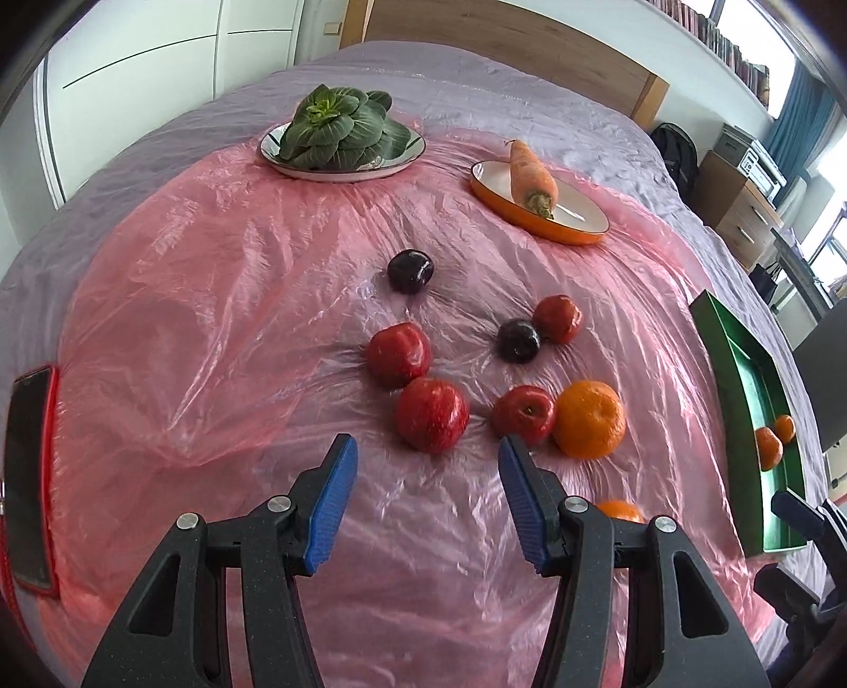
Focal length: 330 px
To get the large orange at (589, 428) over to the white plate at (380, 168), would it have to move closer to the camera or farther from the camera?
farther

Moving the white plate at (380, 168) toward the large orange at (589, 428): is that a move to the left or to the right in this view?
right

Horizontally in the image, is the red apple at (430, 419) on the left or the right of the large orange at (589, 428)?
left

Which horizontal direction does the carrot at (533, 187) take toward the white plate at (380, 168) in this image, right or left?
left

